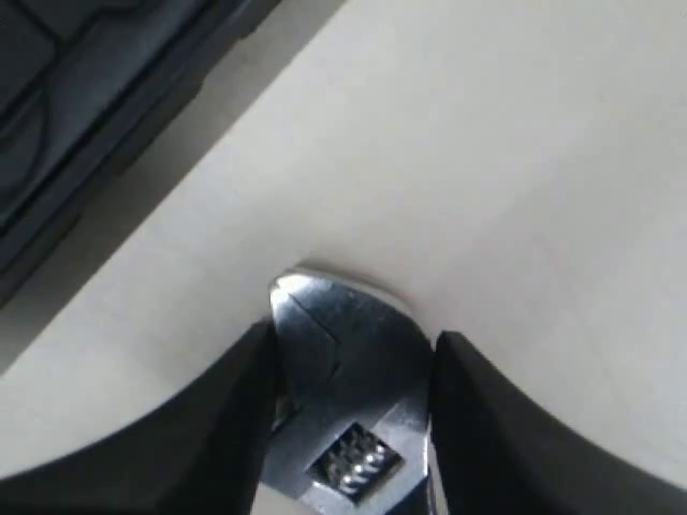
How far back from the lens is the surface at 349,393, in m? Digits only. 0.114
Work out how far the wrench @ 350,361 is from the camera's viewpoint. Answer in m. Digits only. 0.113
From this vantage point, how far off is the surface at 240,304, in m? Digits only. 0.115
in the picture how much farther away the surface at 626,114 is than the surface at 50,48
Answer in m. Digits only. 0.025
what depth is the surface at 192,310 at
Answer in m. Digits only. 0.115
Does the surface at 510,291 lie farther from the camera than the surface at 66,87? (yes/no) Yes.
How far are the wrench @ 350,361 and the surface at 510,291 from each other, in m? Digits only. 0.039
